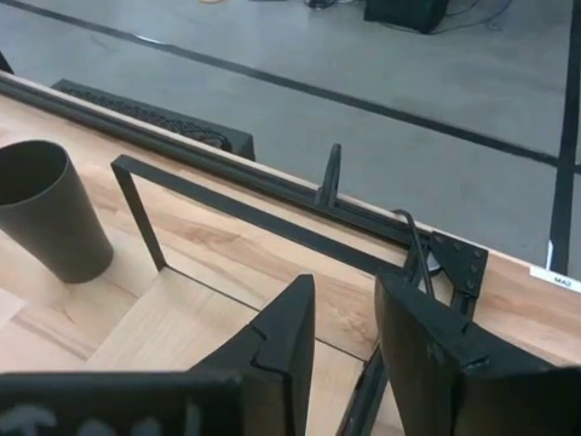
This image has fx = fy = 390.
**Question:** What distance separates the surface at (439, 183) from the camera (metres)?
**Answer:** about 1.67 metres

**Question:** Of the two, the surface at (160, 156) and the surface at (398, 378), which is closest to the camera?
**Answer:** the surface at (398, 378)

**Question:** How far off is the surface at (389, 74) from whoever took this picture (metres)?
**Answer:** about 2.20 metres

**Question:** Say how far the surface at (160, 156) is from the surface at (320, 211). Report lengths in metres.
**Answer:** about 0.23 metres

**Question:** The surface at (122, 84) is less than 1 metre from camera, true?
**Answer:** no

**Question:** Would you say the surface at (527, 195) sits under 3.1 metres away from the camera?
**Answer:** yes

